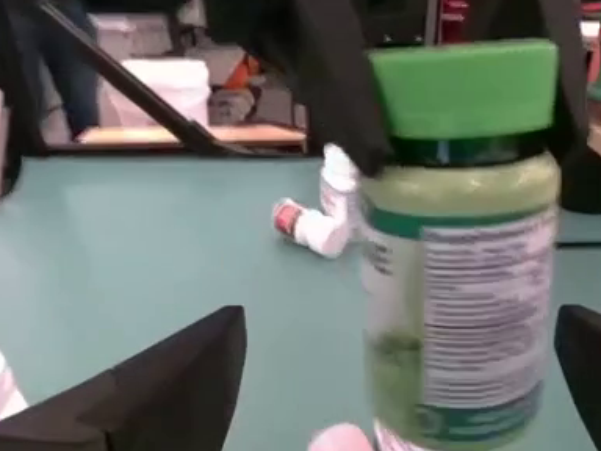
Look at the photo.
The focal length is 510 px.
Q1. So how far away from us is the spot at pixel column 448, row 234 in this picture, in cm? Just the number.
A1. 10.2

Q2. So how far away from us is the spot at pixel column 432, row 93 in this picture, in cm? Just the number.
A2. 10.1

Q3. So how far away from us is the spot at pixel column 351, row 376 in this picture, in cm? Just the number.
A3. 32.8

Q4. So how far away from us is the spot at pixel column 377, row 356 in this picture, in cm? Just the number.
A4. 12.3

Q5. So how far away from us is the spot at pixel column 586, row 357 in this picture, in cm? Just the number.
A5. 8.9

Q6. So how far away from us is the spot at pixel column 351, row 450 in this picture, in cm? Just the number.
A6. 24.4

